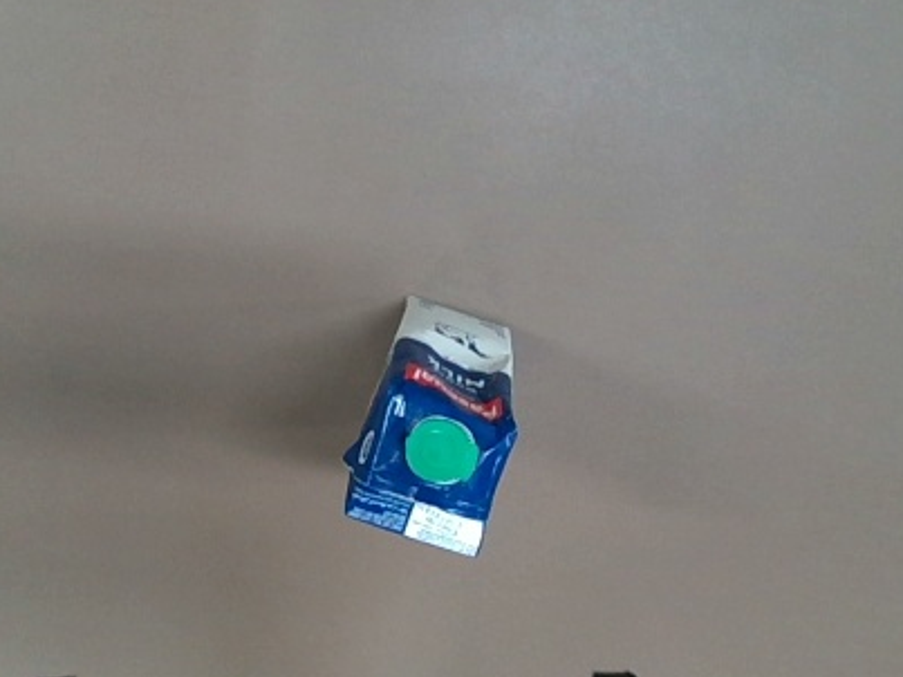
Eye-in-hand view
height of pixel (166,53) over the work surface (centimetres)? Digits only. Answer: 0.0
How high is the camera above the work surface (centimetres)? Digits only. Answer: 59.9
